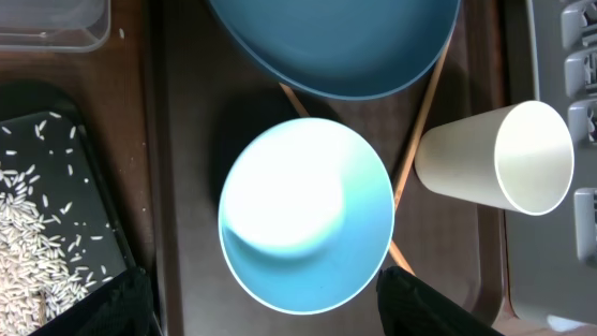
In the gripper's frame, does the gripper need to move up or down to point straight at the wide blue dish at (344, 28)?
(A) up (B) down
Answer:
(A)
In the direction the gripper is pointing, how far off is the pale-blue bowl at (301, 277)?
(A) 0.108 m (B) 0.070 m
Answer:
(A)
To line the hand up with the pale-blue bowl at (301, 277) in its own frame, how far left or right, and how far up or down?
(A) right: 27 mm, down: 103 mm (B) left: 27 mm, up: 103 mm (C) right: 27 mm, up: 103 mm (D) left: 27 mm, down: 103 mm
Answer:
(A)
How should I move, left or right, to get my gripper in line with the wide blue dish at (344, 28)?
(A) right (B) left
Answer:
(A)
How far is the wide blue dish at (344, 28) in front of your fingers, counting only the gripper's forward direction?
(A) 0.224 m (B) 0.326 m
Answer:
(A)
